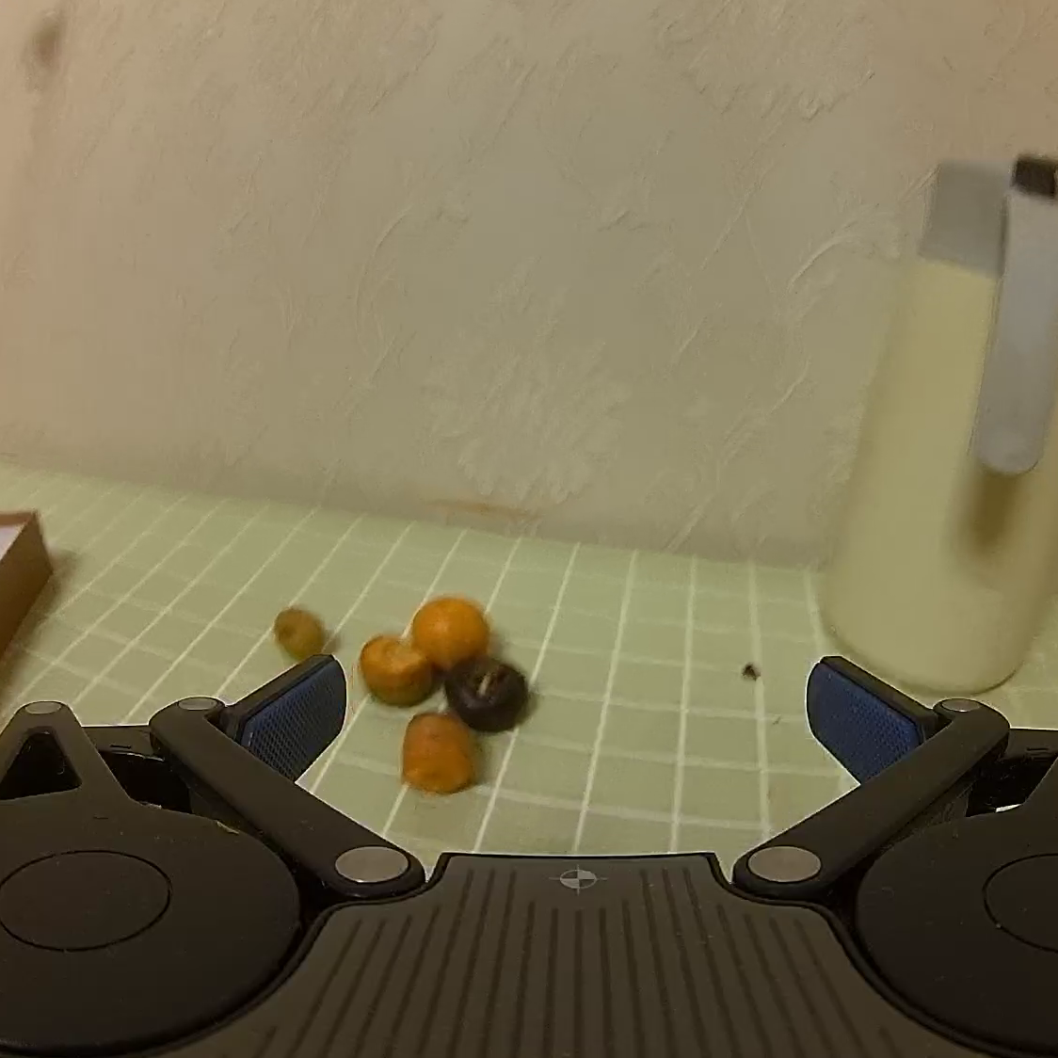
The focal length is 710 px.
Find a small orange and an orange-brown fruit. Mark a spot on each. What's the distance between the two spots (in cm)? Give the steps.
Small orange: pixel (450, 630), depth: about 33.2 cm
Orange-brown fruit: pixel (440, 745), depth: about 26.7 cm
Gap in the image plane: about 3.6 cm
Depth gap = 33.2 - 26.7 = 6.5 cm
Total distance = sqrt(gap in the image plane^2 + depth gap^2) = sqrt(3.6^2 + 6.5^2) = 7.4 cm
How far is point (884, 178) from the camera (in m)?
0.360
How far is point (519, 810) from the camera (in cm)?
26.9
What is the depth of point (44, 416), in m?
0.533
